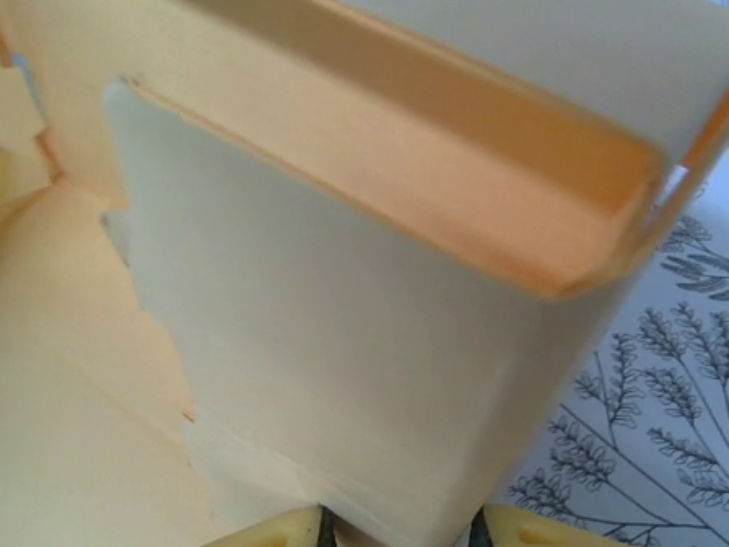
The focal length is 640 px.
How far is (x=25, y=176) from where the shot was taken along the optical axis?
0.172 m

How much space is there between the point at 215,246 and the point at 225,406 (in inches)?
1.33

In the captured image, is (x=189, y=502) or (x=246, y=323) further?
(x=189, y=502)

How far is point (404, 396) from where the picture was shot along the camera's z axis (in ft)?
0.221

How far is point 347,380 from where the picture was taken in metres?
0.073

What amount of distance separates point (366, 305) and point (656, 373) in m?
0.131

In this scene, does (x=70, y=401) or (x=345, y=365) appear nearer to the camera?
(x=345, y=365)

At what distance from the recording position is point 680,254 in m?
0.183

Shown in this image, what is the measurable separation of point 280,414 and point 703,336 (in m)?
0.133

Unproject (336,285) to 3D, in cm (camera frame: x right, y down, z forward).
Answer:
(-0.3, 0.1, 6.5)

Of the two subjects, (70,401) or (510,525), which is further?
(70,401)

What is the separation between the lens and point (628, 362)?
0.549 feet

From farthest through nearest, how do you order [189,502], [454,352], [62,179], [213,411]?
[62,179] → [189,502] → [213,411] → [454,352]

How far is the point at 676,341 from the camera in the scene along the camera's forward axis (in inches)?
6.69

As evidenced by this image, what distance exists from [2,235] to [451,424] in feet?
0.516

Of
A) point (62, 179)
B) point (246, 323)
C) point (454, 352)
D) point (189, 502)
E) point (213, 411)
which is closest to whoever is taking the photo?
point (454, 352)

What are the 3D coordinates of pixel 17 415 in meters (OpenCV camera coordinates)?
(-0.083, 0.034, 0.154)

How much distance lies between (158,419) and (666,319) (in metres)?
0.137

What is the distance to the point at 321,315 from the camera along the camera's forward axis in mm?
68

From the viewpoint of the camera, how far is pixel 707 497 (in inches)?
5.89

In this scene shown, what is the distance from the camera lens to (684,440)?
0.157 meters

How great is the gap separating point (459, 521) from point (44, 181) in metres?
0.151

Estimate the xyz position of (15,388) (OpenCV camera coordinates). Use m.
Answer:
(-0.085, 0.028, 0.157)
